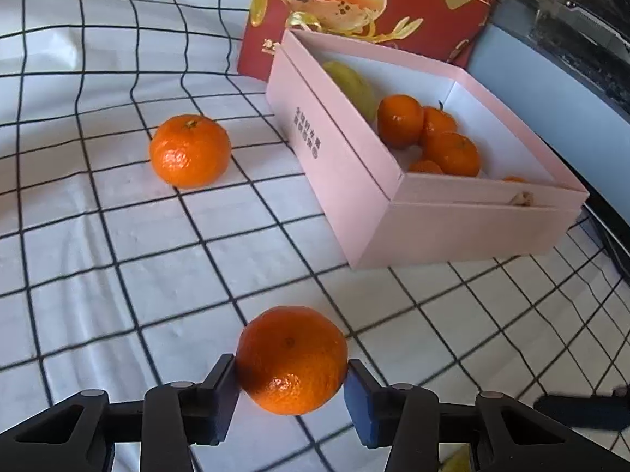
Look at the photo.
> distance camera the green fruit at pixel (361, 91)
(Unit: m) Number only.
0.271
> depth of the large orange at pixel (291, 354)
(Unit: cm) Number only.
12.7
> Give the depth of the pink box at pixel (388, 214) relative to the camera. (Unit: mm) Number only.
194
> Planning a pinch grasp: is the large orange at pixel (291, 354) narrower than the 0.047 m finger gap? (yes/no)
yes
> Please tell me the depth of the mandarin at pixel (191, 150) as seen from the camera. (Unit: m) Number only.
0.210
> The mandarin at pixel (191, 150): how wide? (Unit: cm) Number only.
4.6
